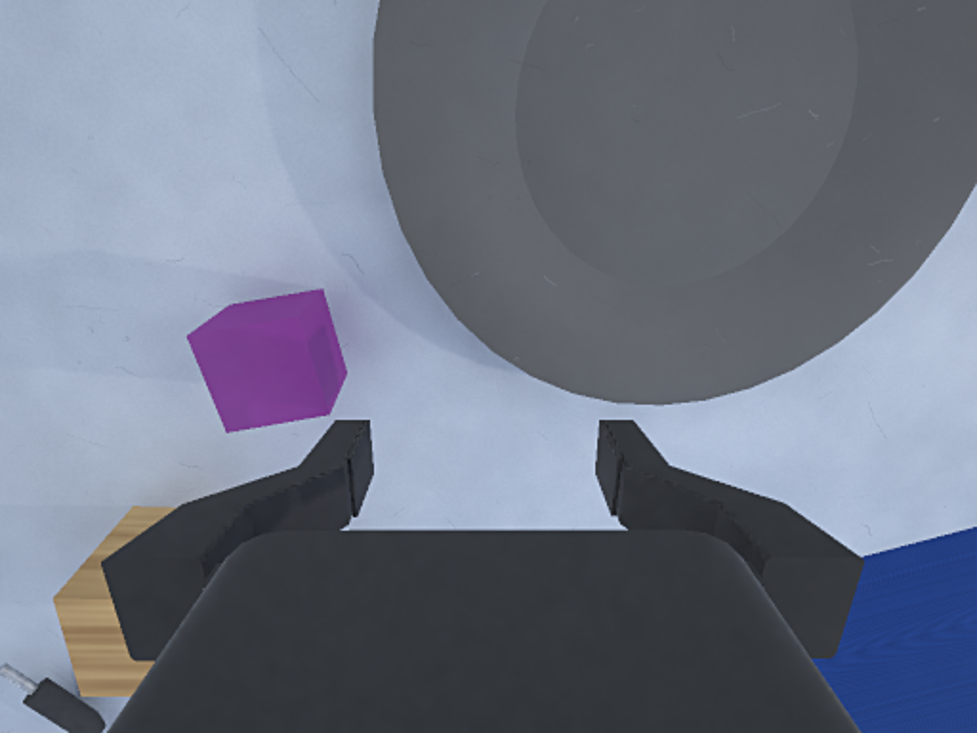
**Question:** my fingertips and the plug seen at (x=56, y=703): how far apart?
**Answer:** 9.4 in

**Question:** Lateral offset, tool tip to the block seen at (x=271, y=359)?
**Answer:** Left by 2.4 in

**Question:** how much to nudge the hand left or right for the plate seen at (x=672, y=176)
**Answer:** Right by 2.4 in

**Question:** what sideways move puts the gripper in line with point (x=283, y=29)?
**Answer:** Left by 2.2 in

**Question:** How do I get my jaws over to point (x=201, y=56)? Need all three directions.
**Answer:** Left by 3.1 in / up by 4.0 in / forward by 1.5 in

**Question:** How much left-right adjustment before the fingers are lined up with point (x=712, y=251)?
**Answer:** Right by 3.0 in

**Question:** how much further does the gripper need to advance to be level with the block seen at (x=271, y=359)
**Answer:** 0.5 in

